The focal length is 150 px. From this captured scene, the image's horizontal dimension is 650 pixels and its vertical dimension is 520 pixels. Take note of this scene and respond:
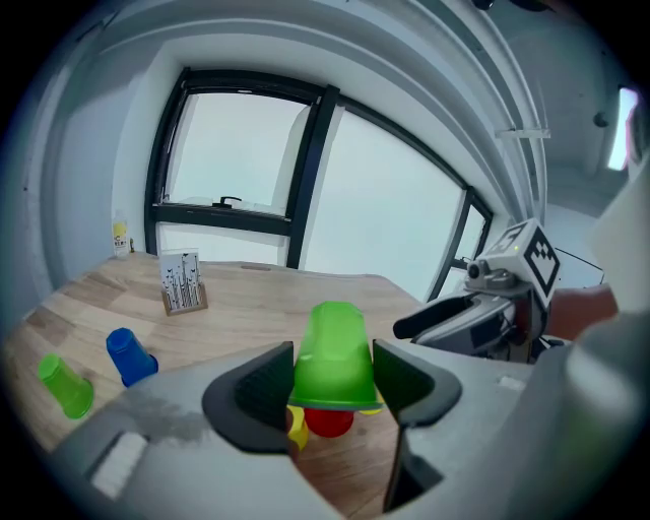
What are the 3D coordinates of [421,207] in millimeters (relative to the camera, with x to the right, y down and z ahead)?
(792, -488, 1156)

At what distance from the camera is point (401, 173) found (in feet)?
3.279

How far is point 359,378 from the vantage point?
78 millimetres

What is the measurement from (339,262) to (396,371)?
1.057 meters

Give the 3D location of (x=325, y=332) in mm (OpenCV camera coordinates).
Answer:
(-3, 46, 98)

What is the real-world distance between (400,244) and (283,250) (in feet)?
3.070

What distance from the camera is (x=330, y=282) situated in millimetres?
627

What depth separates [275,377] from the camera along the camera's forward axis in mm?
65

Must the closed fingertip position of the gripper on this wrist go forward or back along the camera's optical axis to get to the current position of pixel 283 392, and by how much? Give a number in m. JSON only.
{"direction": "back", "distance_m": 0.041}

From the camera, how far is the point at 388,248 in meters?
1.198

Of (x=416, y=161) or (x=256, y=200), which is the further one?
(x=416, y=161)

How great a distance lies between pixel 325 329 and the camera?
0.099 metres

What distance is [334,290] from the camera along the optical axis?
565 mm

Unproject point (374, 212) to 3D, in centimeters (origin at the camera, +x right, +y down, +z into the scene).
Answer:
(32.3, -37.4, 105.4)

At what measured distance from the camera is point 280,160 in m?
0.780

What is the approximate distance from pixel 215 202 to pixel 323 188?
0.659 m

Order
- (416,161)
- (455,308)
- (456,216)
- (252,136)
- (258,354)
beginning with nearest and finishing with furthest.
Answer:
(258,354) < (455,308) < (252,136) < (416,161) < (456,216)

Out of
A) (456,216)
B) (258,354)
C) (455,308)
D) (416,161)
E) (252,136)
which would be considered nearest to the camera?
(258,354)

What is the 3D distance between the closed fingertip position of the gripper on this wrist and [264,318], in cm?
29.8

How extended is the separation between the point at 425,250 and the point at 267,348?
1.590 meters

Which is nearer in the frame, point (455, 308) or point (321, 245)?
point (455, 308)

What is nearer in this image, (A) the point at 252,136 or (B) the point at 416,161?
(A) the point at 252,136

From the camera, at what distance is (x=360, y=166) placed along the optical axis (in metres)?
0.906

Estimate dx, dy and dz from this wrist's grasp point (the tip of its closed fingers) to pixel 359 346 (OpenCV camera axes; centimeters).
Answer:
(1.1, 0.1, -1.7)

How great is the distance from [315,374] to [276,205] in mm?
943

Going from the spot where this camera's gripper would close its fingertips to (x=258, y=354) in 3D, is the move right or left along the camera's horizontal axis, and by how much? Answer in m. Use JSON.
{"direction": "left", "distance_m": 0.045}

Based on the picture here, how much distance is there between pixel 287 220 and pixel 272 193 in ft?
0.665
